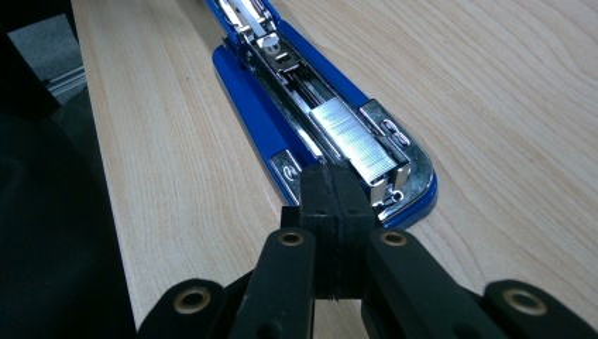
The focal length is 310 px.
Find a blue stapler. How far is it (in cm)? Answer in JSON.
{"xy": [315, 123], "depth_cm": 11.2}
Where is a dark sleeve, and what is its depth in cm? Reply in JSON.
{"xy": [62, 286], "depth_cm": 13.9}
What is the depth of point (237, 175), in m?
0.143
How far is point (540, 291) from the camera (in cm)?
5.5
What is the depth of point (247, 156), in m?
0.148
